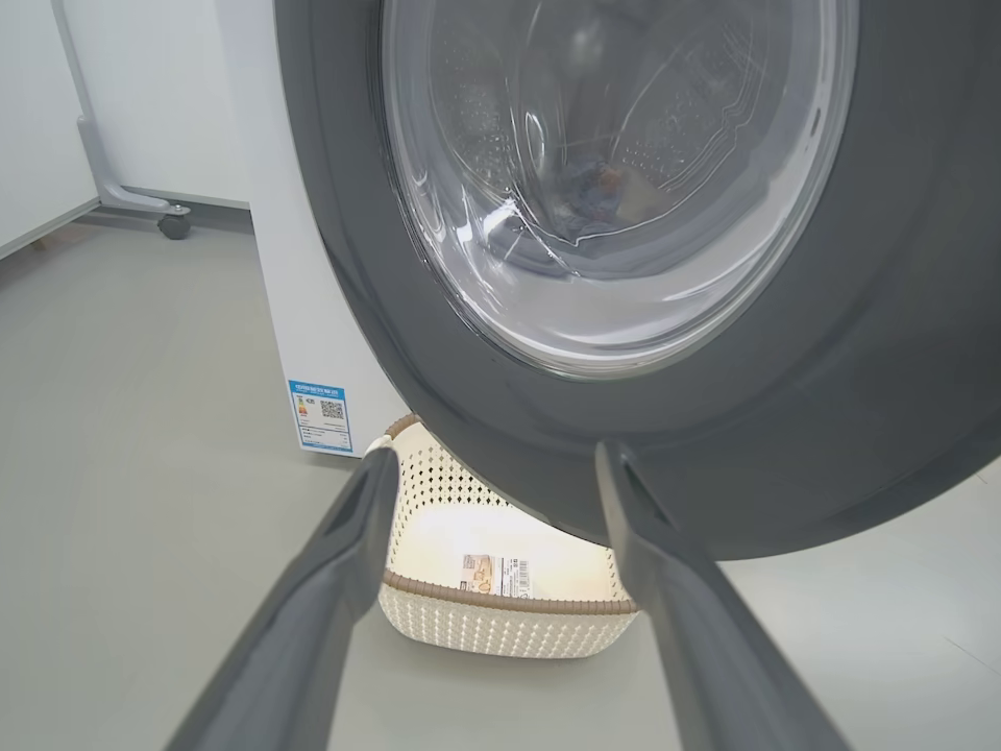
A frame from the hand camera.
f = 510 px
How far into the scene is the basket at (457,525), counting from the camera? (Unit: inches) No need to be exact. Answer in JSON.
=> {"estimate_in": 23}
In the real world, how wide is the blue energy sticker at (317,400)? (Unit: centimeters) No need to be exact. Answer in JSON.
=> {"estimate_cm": 6}
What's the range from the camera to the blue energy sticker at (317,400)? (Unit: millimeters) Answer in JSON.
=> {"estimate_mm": 554}
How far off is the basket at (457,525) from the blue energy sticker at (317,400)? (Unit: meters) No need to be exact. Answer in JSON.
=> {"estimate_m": 0.21}
